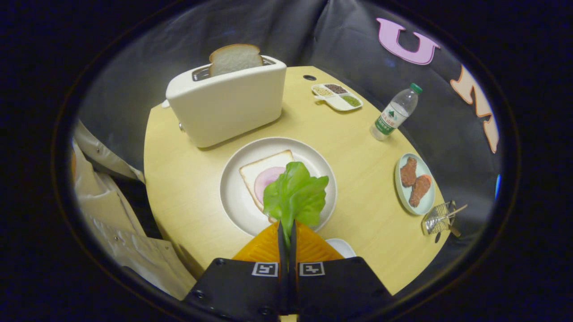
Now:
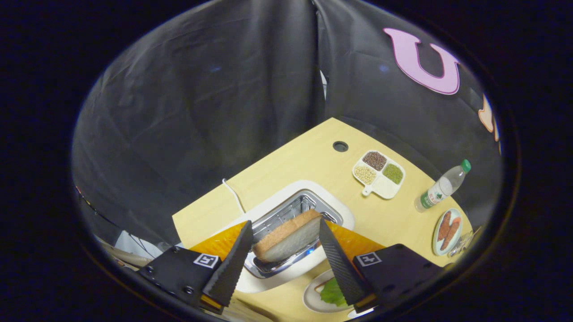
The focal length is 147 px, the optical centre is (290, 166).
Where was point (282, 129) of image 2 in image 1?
hidden
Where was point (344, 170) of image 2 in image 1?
[305, 87]
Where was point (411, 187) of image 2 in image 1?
[367, 117]
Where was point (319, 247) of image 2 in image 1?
[248, 70]
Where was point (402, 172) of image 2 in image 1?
[360, 103]
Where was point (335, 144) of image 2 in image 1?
[305, 76]
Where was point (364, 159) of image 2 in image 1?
[326, 85]
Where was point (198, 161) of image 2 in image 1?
hidden
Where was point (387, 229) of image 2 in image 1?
[333, 133]
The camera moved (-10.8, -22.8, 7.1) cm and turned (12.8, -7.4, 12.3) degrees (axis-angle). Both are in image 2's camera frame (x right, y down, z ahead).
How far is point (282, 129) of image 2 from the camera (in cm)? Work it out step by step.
Match in image 1: hidden, so can't triangulate
Depth by eye ≈ 71.4 cm
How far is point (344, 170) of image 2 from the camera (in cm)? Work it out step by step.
Match in image 1: (305, 87)
Lens distortion: too large to triangulate
Depth by eye ≈ 41.8 cm
